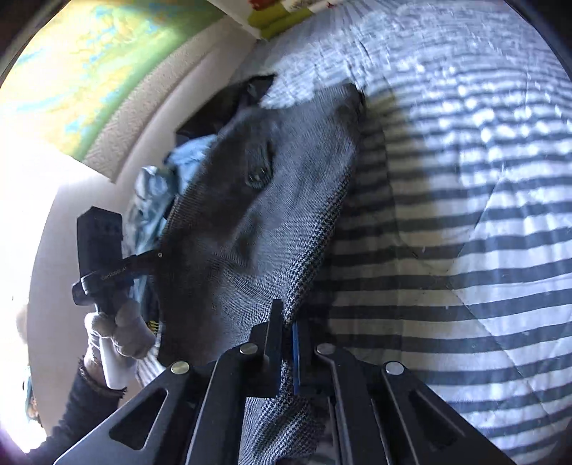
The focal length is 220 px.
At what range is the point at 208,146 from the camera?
35.9cm

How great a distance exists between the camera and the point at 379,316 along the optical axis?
0.449 ft

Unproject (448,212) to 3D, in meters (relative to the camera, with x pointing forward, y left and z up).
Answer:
(0.125, -0.115, 0.022)

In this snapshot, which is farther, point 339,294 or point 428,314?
point 339,294

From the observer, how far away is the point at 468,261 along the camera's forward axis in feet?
0.35

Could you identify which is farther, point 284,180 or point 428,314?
point 284,180

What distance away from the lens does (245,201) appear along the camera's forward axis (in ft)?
0.78

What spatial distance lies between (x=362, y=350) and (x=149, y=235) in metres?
0.46

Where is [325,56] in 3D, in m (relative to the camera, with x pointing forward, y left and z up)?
(0.318, -0.077, 0.375)

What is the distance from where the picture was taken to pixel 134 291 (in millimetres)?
412

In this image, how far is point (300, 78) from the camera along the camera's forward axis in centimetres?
33.8

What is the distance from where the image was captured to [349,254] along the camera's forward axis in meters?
0.17

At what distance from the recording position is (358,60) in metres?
0.24

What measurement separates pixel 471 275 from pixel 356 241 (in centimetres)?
9.3

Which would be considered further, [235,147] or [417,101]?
[235,147]

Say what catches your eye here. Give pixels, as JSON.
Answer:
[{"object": "grey pants", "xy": [271, 214]}, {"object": "striped bed", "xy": [482, 250]}]

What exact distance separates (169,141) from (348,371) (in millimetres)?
1033

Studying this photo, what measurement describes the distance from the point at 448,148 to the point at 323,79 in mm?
252
